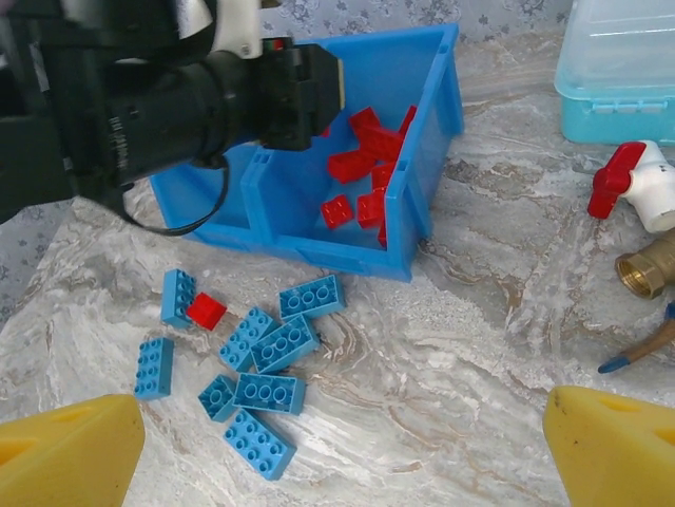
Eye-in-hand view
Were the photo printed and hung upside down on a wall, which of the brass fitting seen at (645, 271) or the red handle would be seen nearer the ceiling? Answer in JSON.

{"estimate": "the brass fitting"}

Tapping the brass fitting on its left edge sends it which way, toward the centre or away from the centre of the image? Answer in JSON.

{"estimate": "away from the centre"}

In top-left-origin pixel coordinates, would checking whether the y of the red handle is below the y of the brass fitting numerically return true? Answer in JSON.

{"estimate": "yes"}

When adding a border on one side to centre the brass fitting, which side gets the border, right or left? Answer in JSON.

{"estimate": "right"}

